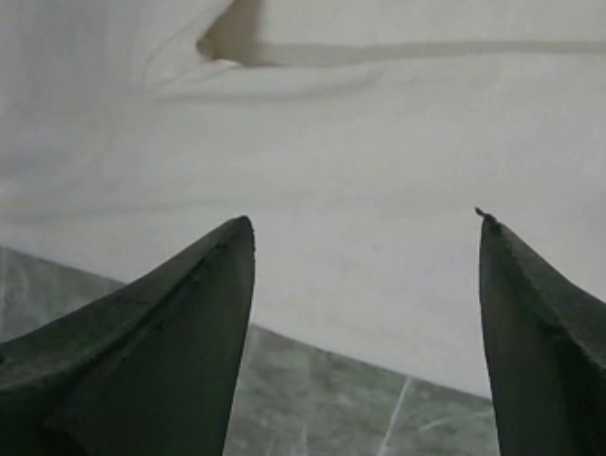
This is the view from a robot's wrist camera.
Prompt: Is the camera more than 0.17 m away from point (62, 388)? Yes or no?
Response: No

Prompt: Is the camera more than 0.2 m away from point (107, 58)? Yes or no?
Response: Yes

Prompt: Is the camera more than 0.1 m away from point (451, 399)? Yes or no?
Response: Yes

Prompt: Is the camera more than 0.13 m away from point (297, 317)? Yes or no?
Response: Yes

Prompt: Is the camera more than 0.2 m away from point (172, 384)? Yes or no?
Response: No

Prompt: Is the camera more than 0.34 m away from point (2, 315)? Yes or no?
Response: Yes

